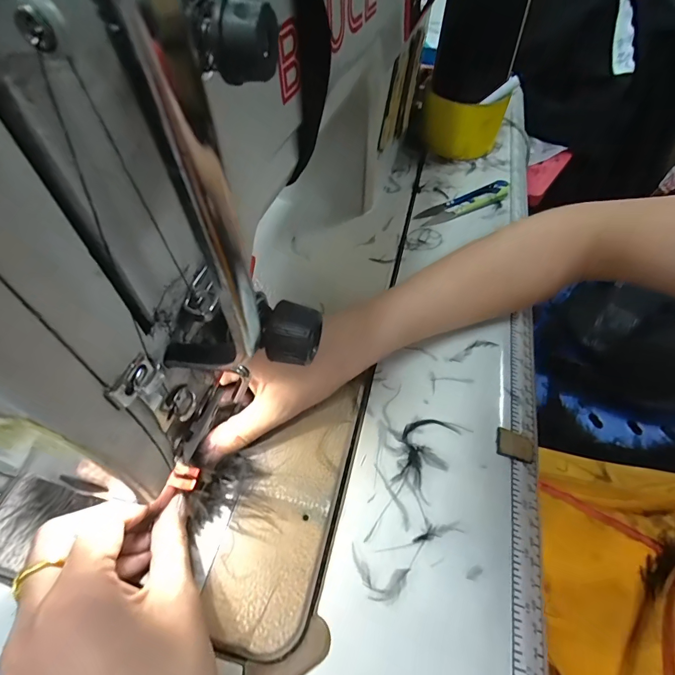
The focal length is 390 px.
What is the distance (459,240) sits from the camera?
34.6cm

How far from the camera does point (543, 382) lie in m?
0.598

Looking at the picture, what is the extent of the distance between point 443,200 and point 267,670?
1.231 feet

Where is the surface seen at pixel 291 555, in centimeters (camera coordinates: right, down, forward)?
(-2.4, 11.5, 20.6)

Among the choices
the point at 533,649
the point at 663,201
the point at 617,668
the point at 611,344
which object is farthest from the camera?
the point at 611,344

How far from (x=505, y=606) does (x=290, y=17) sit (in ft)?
0.867

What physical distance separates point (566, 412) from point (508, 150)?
371mm

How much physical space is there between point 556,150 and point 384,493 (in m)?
1.083

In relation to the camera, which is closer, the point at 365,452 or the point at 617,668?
the point at 365,452

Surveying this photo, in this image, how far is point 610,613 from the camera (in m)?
0.329

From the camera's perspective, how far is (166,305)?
0.107 meters

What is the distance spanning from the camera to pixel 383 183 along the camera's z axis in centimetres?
39.0

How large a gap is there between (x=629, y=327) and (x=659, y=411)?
0.128 metres

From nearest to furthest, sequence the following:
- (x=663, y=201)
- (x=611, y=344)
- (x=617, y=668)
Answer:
(x=663, y=201) < (x=617, y=668) < (x=611, y=344)

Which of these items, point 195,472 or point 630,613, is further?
point 630,613

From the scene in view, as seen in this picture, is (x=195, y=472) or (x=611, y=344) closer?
(x=195, y=472)

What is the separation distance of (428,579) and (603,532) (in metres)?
0.260

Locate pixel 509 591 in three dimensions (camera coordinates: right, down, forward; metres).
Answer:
(0.087, 0.129, 0.198)

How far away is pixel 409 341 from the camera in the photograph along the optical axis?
0.860ft

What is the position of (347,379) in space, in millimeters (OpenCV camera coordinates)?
(6, 26, 243)

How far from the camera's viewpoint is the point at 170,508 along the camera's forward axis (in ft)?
0.667

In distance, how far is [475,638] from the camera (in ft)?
0.609

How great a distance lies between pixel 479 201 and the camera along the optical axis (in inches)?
14.66
